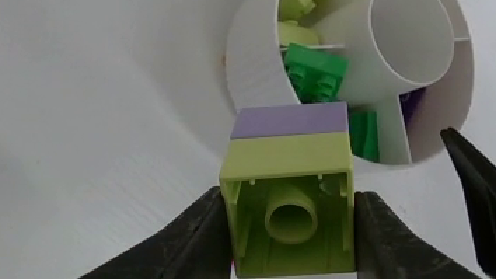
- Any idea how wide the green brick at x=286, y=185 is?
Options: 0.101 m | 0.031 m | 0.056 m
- 0.031 m
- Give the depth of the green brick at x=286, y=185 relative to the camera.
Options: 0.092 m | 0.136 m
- 0.136 m
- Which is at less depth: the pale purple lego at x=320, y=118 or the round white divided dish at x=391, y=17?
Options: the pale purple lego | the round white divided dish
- the pale purple lego
